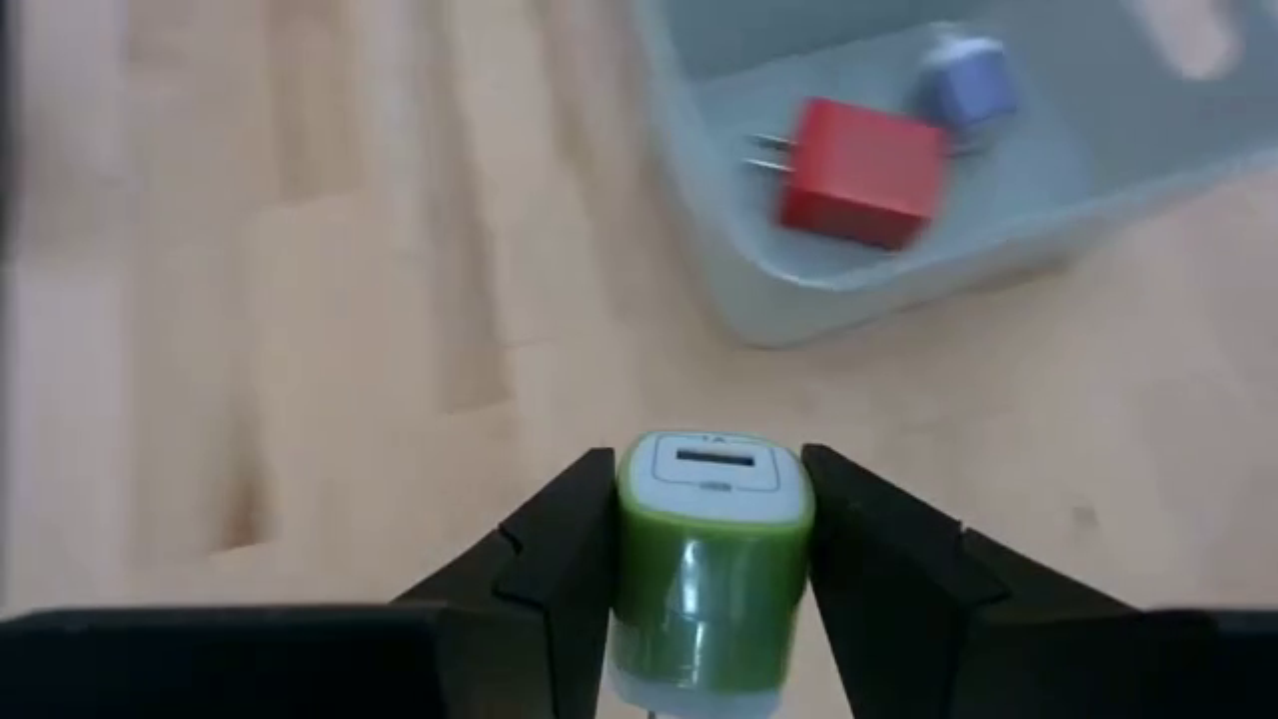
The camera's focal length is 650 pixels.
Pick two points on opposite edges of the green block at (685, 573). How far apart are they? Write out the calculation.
True span ≈ 2.6 cm
Opposite edges: (618, 570), (805, 581)
Apparent span = √((805 - 618)² + (581 - 570)²) = 187 px
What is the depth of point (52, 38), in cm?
26.6
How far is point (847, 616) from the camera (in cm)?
8.2
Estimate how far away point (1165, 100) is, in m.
0.236
